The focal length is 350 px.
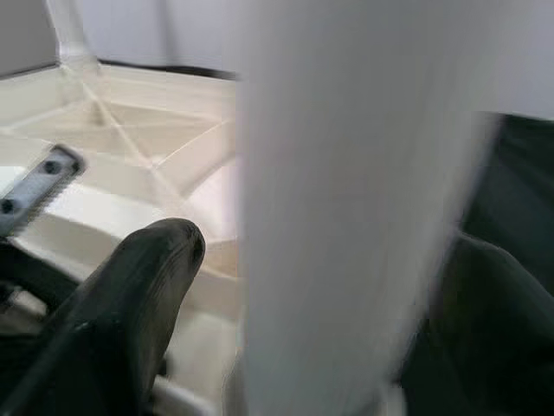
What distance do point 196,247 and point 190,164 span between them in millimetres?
203

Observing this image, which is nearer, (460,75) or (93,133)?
(460,75)

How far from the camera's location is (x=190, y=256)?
0.263 ft

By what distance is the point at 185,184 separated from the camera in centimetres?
25.2

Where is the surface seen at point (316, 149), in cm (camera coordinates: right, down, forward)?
(0.5, -0.7, 4.5)

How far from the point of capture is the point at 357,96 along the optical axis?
4.2 cm

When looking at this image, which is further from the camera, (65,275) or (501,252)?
(65,275)

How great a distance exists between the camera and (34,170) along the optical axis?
0.394 ft

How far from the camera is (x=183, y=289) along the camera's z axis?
79 millimetres

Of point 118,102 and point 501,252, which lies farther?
point 118,102

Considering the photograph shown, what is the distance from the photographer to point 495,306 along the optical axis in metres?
0.061

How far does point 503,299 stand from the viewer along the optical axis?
0.060m

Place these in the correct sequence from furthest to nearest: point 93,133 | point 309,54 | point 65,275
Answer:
point 93,133 > point 65,275 > point 309,54

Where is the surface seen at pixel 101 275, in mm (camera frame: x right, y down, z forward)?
(-32, 13, 64)

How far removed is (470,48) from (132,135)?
300mm

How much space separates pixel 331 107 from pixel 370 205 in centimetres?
1.4

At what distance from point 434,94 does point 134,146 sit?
0.278m

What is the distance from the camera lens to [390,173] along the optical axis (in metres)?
0.047

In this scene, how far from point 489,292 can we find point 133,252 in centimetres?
6.6

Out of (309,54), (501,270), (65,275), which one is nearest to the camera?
(309,54)

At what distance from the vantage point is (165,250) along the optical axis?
0.070 metres

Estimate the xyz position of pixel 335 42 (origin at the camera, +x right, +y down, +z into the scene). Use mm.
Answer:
(7, -18, 40)
